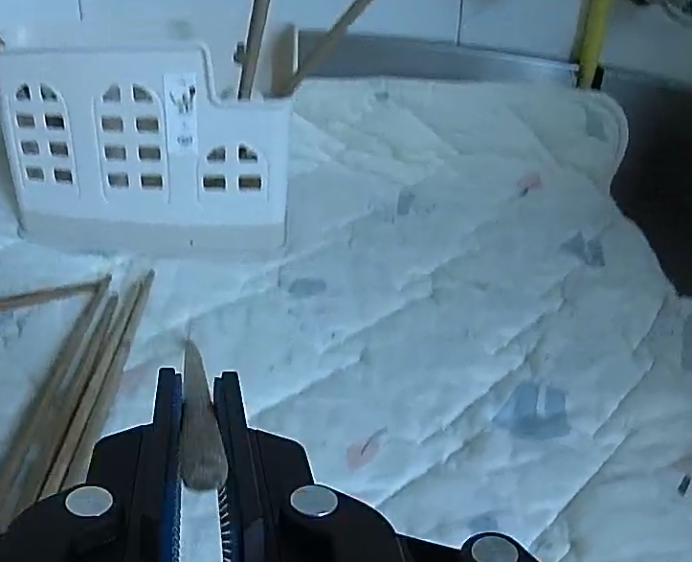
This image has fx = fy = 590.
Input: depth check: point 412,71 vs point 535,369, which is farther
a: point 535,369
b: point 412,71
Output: b
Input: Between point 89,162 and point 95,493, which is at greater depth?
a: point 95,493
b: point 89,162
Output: b
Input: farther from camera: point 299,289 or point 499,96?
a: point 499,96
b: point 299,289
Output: a
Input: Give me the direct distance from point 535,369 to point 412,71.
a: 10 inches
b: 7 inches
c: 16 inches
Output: a
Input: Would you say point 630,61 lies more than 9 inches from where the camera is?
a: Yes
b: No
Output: a
